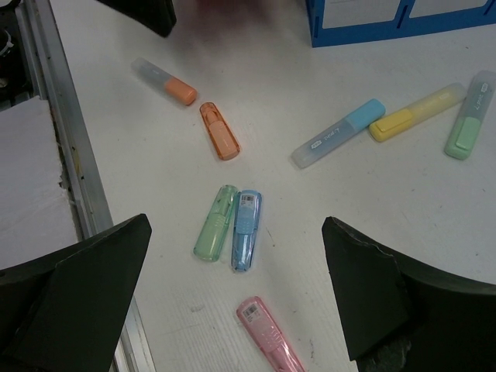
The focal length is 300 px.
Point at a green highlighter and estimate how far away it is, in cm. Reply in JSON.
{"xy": [209, 244], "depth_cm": 31.1}
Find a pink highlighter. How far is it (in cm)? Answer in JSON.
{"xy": [252, 311], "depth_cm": 28.2}
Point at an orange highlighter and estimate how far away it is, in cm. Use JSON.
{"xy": [226, 145], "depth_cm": 35.3}
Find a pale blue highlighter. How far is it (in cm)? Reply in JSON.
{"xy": [324, 142], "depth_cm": 34.0}
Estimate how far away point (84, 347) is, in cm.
9.3
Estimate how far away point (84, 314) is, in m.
0.09
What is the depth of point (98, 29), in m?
0.48
